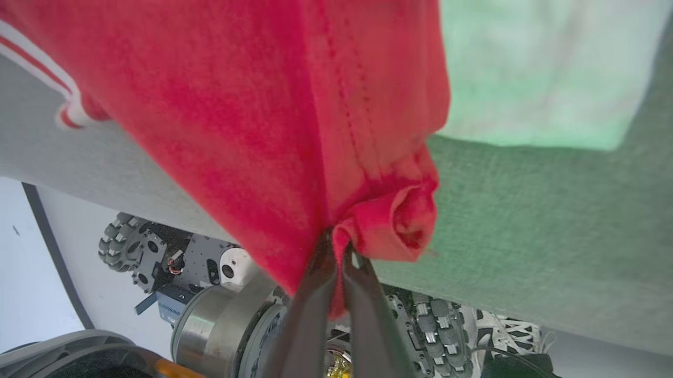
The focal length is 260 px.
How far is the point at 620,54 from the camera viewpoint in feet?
0.18

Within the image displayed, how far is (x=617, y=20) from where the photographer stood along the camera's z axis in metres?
0.05

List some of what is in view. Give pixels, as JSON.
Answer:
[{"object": "shoe", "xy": [505, 328]}, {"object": "garment", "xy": [295, 115]}]
